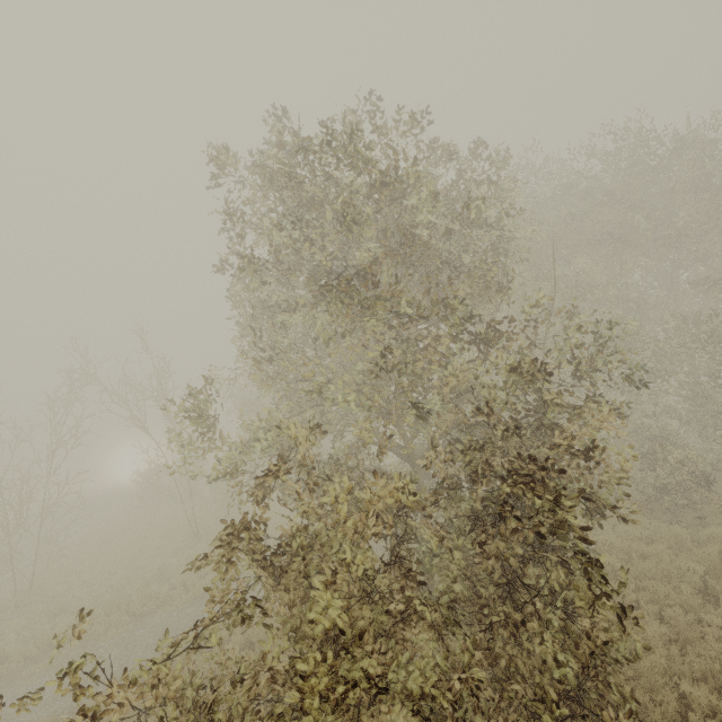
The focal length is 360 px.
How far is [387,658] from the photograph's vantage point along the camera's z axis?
4.00 meters

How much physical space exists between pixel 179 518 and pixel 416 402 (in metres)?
23.7

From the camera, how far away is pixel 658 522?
11.9m

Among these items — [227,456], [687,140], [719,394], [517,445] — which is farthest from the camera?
[687,140]

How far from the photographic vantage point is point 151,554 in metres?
17.7

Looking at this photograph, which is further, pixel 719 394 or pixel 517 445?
pixel 719 394

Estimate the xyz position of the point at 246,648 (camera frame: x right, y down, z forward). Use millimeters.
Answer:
(-3187, 7990, 10047)

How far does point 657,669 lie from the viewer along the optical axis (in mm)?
6637

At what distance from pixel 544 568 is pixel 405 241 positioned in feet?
19.3

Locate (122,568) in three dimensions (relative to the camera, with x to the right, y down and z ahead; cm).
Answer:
(-1079, 936, 1633)

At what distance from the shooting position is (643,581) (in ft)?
31.6

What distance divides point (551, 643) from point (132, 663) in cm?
1211

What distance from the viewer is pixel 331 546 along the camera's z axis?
467 cm

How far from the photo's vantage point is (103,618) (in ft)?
41.4

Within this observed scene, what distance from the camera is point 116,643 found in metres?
11.5

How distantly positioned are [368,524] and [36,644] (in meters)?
15.4

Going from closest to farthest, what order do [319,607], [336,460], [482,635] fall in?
[319,607] → [482,635] → [336,460]

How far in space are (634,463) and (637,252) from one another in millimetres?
9156

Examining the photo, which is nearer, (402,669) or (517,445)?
(402,669)

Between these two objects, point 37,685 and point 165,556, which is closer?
point 37,685

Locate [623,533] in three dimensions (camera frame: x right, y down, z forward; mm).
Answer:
(8679, 5693, 11945)

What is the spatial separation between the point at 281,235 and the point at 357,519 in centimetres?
456
